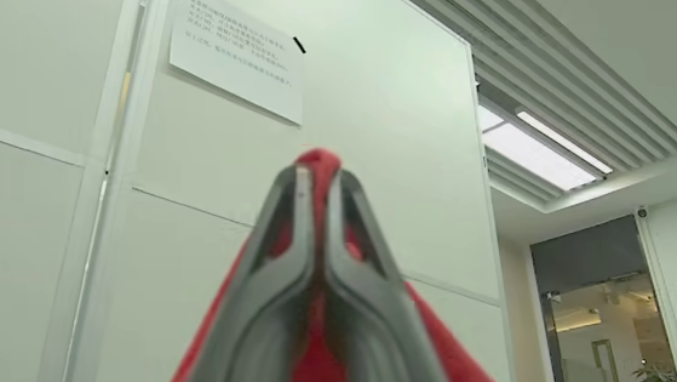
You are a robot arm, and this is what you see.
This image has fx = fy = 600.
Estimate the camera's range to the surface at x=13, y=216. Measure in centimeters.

Roughly 72.9 cm.

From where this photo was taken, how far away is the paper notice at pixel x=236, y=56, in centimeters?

Around 111.8 cm.

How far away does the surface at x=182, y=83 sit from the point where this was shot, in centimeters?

Approximately 100.6 cm.

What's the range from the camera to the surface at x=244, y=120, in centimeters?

Close to 107.1 cm.

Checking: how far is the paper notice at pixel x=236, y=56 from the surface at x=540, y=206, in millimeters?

About 3082 mm.

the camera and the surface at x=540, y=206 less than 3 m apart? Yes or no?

no

